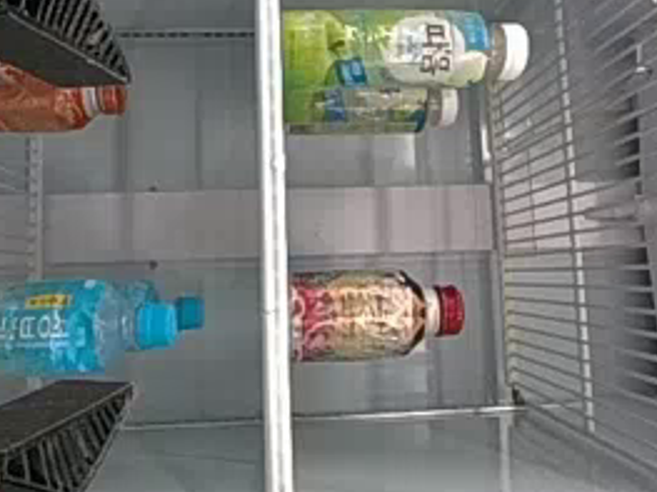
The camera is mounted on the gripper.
Operator: is there a red-capped bottle here
Write 1 for yes and 0 for no.
Robot: 1
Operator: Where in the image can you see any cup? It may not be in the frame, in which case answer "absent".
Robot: absent
